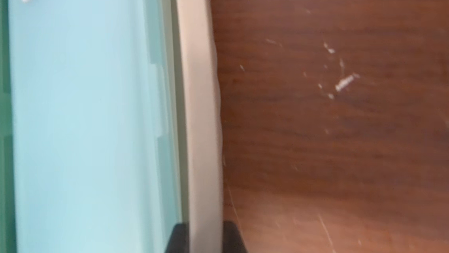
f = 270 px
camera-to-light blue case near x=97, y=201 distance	0.097 m.
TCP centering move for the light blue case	0.034 m left, then 0.010 m up.
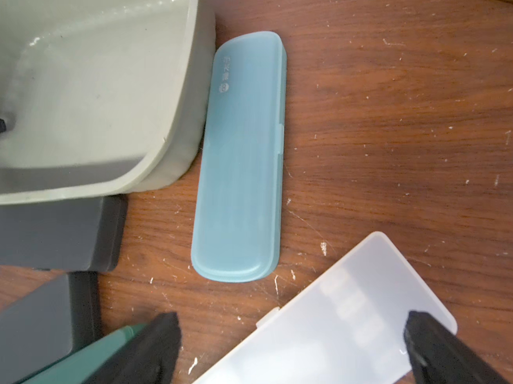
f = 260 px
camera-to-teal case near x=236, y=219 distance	0.214 m.
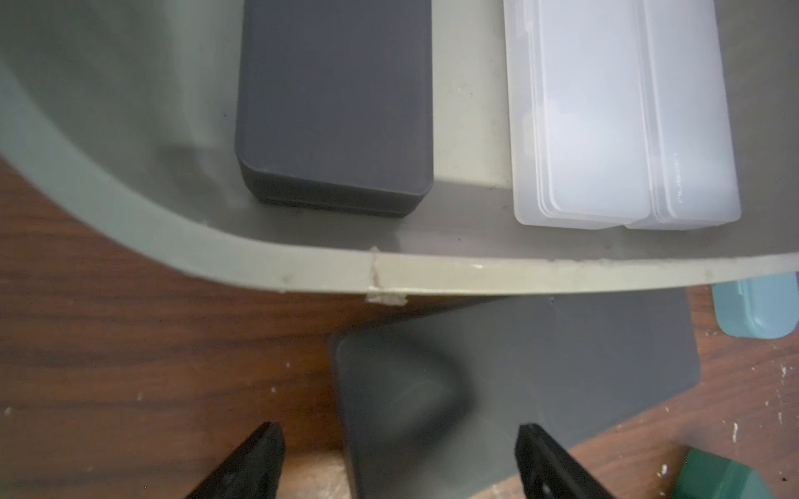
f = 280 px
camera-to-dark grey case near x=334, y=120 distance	0.098 m.
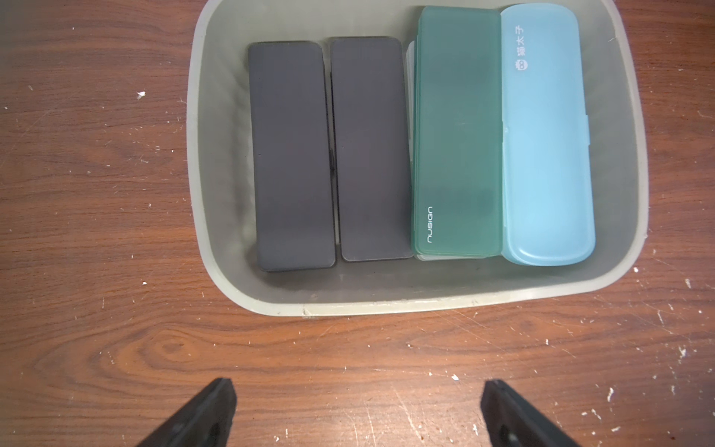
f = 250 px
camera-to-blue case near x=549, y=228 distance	0.214 m.
